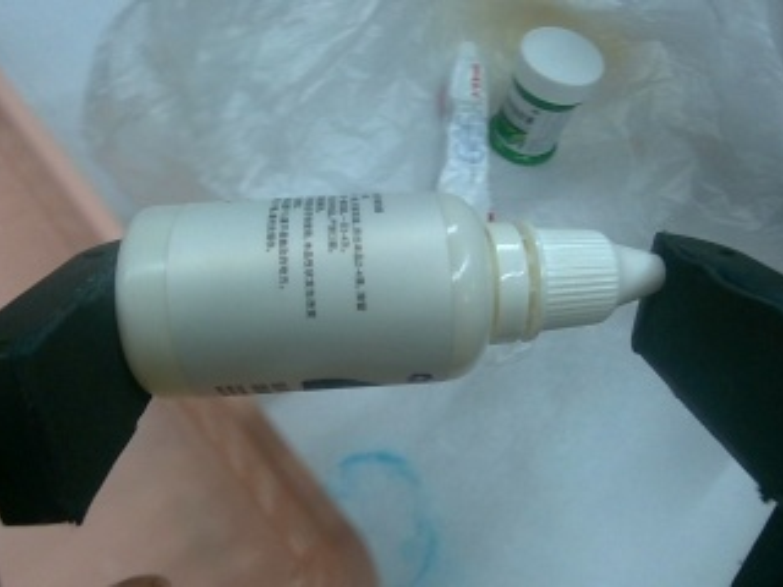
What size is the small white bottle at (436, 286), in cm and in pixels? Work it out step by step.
Real span ≈ 7.6 cm
Edges: (117, 304), (662, 274)
Span in pixels = √((662 - 117)² + (304 - 274)²) = 546 px
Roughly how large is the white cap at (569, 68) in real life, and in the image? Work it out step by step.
Real span ≈ 3.8 cm
Edges: (520, 56), (601, 76)
Span in pixels = √((601 - 520)² + (76 - 56)²) = 83 px
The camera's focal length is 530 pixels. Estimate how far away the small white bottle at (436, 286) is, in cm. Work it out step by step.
Depth = focal length · real span / span in pixels = 530 · 7.6 / 546 = 7.4 cm
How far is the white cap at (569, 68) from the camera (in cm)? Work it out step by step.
Depth = focal length · real span / span in pixels = 530 · 3.8 / 83 = 24.3 cm
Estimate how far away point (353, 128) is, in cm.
27.3
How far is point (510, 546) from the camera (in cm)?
19.1
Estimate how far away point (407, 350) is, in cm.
7.0
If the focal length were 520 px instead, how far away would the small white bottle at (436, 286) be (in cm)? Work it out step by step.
Depth = focal length · real span / span in pixels = 520 · 7.6 / 546 = 7.2 cm
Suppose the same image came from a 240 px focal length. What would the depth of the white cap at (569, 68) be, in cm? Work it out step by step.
Depth = focal length · real span / span in pixels = 240 · 3.8 / 83 = 11.0 cm
